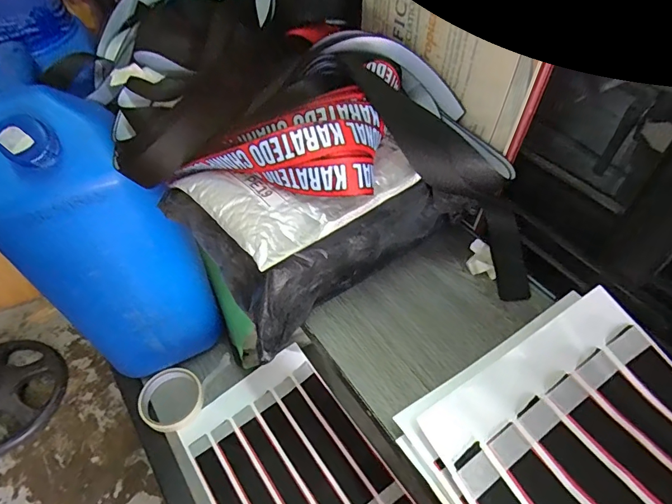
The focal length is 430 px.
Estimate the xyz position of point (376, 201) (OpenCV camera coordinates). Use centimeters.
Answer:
(3.1, -3.9, 33.5)

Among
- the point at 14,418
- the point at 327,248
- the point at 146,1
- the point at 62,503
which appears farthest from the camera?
the point at 14,418

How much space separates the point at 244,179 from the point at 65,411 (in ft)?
4.884

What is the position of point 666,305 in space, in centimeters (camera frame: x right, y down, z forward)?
(26.2, 4.3, 34.5)

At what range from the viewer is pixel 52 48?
0.467 metres

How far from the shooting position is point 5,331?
1612mm

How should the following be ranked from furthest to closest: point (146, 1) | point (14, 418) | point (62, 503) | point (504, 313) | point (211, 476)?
point (14, 418) > point (62, 503) > point (211, 476) > point (146, 1) > point (504, 313)

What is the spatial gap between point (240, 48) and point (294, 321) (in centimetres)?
29.1

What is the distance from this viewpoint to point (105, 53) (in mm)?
473

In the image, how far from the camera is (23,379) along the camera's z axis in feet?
4.743

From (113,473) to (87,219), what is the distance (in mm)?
1193

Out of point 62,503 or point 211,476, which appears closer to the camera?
point 211,476

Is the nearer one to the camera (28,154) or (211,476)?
(28,154)

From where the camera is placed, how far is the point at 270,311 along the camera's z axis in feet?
1.044

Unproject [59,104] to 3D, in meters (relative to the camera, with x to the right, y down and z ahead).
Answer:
(-0.248, -0.131, 0.386)

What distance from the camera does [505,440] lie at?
0.291 meters

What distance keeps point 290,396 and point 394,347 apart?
31.3 centimetres

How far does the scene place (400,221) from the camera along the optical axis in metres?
0.373

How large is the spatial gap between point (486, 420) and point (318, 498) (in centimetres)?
34.4

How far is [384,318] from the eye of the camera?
38.4 cm

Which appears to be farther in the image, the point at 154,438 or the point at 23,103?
the point at 154,438

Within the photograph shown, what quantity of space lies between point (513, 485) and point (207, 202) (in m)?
0.289

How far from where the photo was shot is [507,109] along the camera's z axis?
0.367 meters
